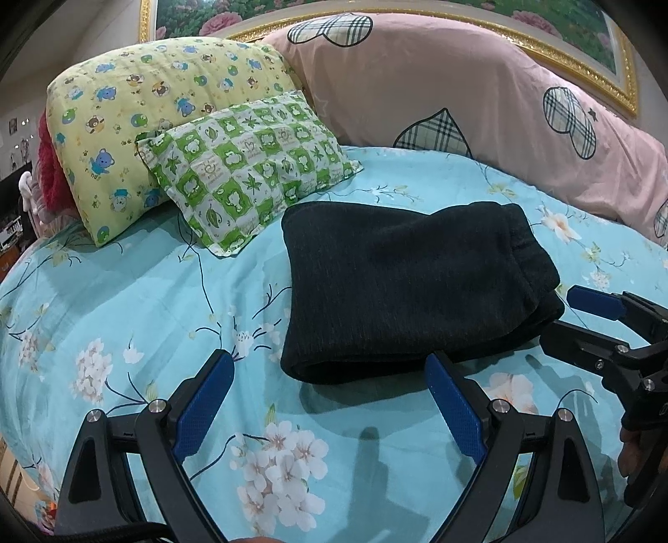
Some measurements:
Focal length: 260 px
Input: What is the depth value of the point at (x=479, y=104) (cm)? Use a full sentence.
Output: Seen from the camera, the point at (x=479, y=104) lies at a depth of 37.3cm.
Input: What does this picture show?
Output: It shows a folded dark garment or cloth on a floral bed with pillows behind it and robot grippers reaching in.
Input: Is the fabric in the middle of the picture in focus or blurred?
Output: Mostly in focus.
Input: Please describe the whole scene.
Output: A folded dark cloth item lies on a bed covered with a light blue floral sheet. Behind it are a yellow patterned pillow, a green and white checked pillow and a long pink cushion with plaid hearts, below a gold-framed picture. Black gripper arms with blue pads reach in from the bottom and right.
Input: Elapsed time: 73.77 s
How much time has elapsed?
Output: The elapsed time is 73.77 s.
Input: Report the depth value at the green checked pillow at (x=250, y=171). I need it in cm. Use a full sentence.
Output: Relative to the camera, the green checked pillow at (x=250, y=171) sits at a depth of 31.3cm.
Input: How far is the point at (x=479, y=104) located from the green checked pillow at (x=250, y=171) (cm)? Use a full sentence.
Output: The Euclidean distance from the point at (x=479, y=104) to the green checked pillow at (x=250, y=171) measures 47.8cm.
